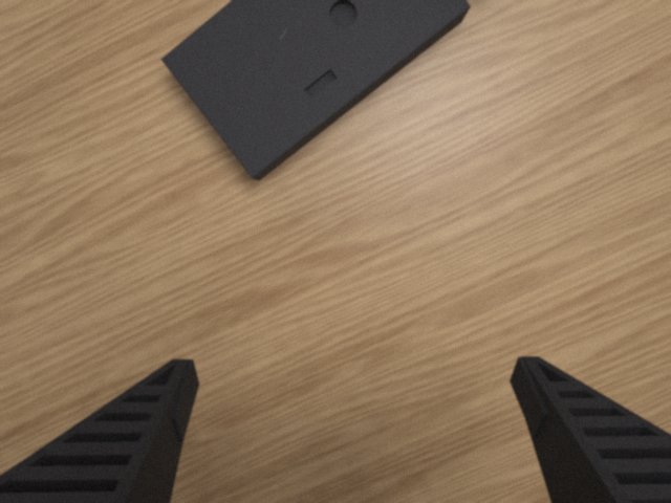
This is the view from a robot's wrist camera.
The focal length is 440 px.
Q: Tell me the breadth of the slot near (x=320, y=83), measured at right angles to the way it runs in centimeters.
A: 0.5
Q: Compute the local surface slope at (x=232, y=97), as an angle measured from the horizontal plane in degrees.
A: 0
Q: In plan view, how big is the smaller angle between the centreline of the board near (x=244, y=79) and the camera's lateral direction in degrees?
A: 37
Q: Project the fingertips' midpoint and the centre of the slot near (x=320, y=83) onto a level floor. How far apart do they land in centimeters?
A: 10.0
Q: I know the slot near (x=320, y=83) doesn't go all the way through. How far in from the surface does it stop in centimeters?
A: 0.3
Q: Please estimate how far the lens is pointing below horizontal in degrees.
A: 85
